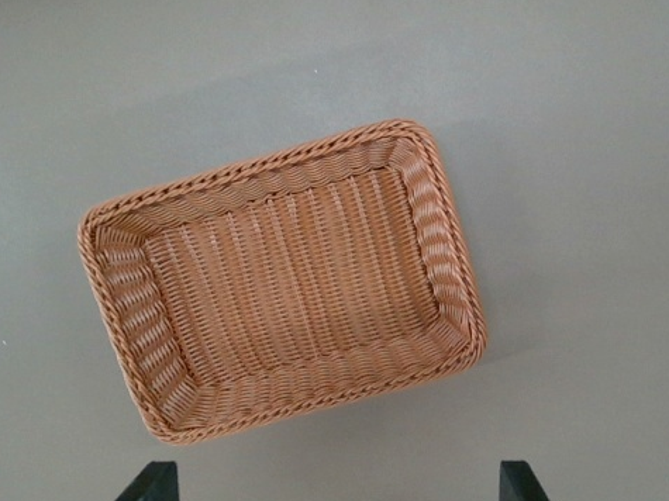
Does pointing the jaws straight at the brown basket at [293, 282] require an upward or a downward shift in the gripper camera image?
up
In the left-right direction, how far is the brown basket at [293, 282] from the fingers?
74mm left
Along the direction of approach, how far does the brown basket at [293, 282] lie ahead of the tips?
399mm
